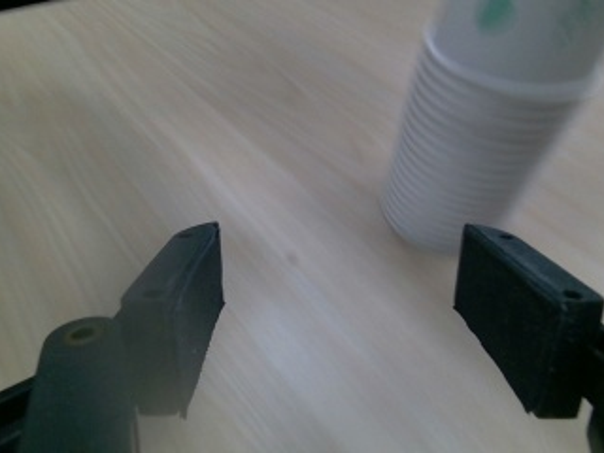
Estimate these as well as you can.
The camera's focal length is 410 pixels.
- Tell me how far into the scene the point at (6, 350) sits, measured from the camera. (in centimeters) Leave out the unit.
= 17.4
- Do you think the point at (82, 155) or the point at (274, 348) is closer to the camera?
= point at (274, 348)
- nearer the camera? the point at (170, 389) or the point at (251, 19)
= point at (170, 389)
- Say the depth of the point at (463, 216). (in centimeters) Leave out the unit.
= 20.1
